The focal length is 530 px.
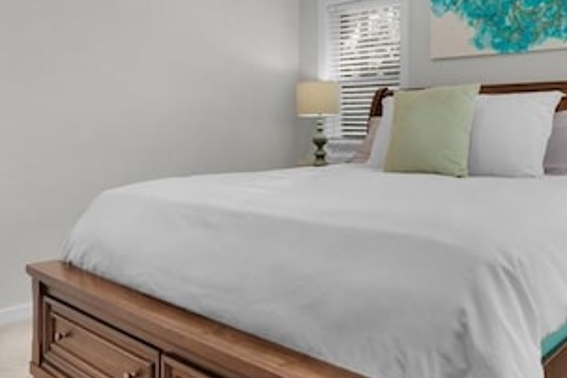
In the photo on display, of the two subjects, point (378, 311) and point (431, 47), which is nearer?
point (378, 311)

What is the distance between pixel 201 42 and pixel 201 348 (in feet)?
9.59

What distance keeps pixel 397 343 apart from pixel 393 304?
9 centimetres

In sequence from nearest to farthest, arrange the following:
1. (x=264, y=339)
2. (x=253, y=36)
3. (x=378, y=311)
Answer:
(x=378, y=311), (x=264, y=339), (x=253, y=36)

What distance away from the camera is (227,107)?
4289mm

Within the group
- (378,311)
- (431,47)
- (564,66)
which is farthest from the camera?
(431,47)

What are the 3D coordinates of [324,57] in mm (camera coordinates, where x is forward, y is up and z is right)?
(4542, 1139, 365)

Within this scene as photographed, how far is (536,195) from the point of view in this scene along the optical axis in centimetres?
173

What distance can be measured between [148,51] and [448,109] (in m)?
2.18

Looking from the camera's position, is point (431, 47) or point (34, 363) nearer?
point (34, 363)

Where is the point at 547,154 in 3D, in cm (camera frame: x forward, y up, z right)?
(253, 17, 135)

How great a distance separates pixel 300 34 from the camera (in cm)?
472

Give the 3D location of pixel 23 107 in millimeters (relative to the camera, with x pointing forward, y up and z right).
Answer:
(3393, 486, -1424)

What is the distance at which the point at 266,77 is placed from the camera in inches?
178

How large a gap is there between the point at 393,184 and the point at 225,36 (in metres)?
2.50

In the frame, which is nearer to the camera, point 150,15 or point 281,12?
point 150,15

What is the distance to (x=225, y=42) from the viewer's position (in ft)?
13.8

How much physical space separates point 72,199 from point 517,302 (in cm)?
304

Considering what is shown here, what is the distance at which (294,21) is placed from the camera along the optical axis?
4.68m

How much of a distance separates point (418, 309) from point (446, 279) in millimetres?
93

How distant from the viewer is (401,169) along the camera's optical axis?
2.64 metres

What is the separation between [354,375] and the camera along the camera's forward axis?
130 cm

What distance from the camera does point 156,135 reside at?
392 cm
